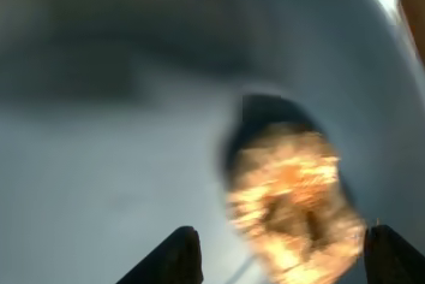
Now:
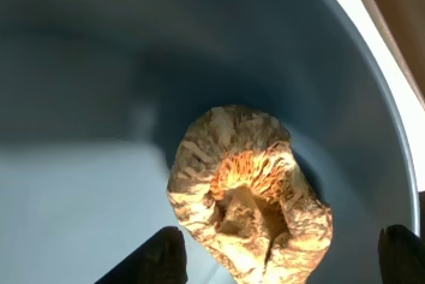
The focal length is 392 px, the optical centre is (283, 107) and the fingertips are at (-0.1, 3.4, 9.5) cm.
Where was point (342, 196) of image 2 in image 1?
[376, 212]
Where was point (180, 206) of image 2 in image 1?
[236, 205]
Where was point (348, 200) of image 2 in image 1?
[381, 215]
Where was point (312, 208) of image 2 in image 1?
[348, 219]
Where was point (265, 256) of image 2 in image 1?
[304, 257]
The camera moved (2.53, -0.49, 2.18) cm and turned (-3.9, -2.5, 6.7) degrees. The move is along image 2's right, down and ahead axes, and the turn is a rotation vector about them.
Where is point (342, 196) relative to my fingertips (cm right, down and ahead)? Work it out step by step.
In image 1: (376, 212)
Lens distortion: small
Corrected for the turn = (376, 212) rotated by (3.9, 2.5, -6.7) degrees = (403, 173)
Disparity in x = 403 - 342 = 61 px
Pixels from centre = 403 - 283 = 120 px
Depth = (focal length * move right - pixels from centre * move ahead) / disparity = (392 * 2.53 - 120 * 2.18) / 61 = (991.76 - 261.6) / 61 = 730.16 / 61 = 12.0 cm
Right of the camera = (x - centre x) * depth / focal length = (342 - 283) * 12.0 / 392 = 1.8 cm
Down from the camera = (y - centre y) * depth / focal length = (196 - 107) * 12.0 / 392 = 2.7 cm
From the fingertips = (right, down, depth) - fingertips = (1.8, 2.7, 12.0) - (-0.1, 3.4, 9.5) = (1.9, -0.7, 2.5) cm
Would the fingertips close on that exact spot? no
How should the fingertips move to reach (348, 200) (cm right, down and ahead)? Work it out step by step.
In image 1: (381, 215)
Lens distortion: small
Corrected for the turn = (381, 215) rotated by (3.9, 2.5, -6.7) degrees = (408, 175)
Disparity in x = 408 - 348 = 60 px
Pixels from centre = 408 - 283 = 125 px
Depth = (focal length * move right - pixels from centre * move ahead) / disparity = (392 * 2.53 - 125 * 2.18) / 60 = (991.76 - 272.5) / 60 = 719.26 / 60 = 12.0 cm
Right of the camera = (x - centre x) * depth / focal length = (348 - 283) * 12.0 / 392 = 2.0 cm
Down from the camera = (y - centre y) * depth / focal length = (200 - 107) * 12.0 / 392 = 2.8 cm
From the fingertips = (right, down, depth) - fingertips = (2.0, 2.8, 12.0) - (-0.1, 3.4, 9.5) = (2.1, -0.6, 2.5) cm
Would the fingertips close on that exact spot? no
